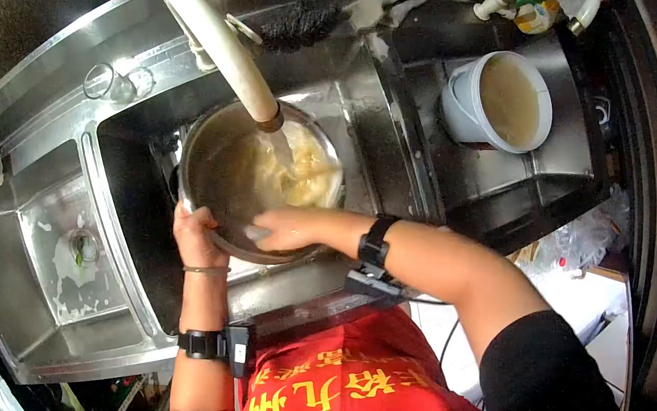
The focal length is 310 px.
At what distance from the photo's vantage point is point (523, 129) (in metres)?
0.661

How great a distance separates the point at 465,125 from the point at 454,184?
0.656ft

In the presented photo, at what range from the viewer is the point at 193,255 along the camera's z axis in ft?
1.135

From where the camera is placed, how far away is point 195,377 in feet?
1.003

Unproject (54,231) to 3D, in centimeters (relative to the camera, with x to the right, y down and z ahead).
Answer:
(-79.5, 6.8, 64.1)

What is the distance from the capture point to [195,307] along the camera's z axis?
13.30 inches

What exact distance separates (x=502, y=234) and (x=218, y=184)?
1.785 feet

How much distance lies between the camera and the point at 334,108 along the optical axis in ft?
2.422

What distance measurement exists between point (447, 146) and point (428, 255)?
590 millimetres

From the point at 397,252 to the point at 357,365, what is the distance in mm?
129

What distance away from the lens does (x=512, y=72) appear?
63.9 cm

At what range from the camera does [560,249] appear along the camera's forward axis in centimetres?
125.8

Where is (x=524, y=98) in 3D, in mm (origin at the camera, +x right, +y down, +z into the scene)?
(497, -274, 641)

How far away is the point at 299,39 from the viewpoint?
1.465ft

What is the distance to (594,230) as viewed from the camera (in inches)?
46.82

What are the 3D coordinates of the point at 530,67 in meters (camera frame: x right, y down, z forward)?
(0.519, -0.356, 0.614)
